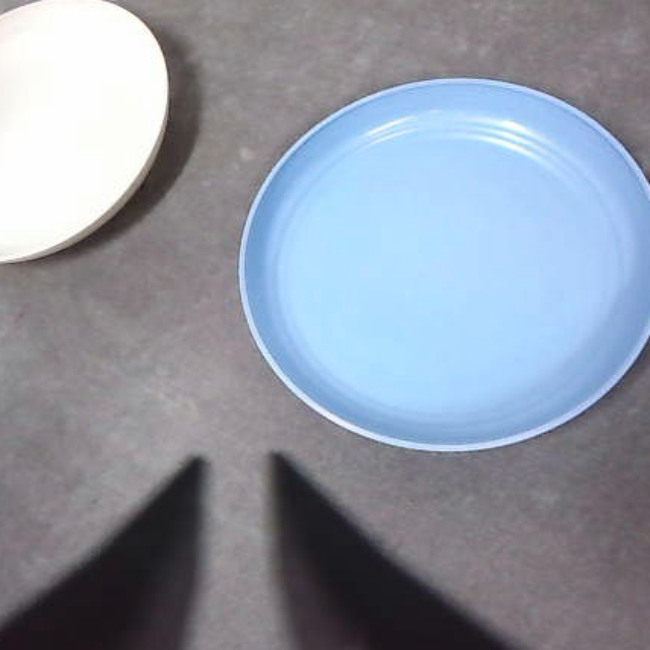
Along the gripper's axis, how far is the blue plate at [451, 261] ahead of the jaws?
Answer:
0.236 m.
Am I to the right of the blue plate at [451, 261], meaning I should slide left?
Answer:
No.
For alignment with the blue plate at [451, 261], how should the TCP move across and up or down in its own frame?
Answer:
Right: 0.112 m / down: 0.032 m.
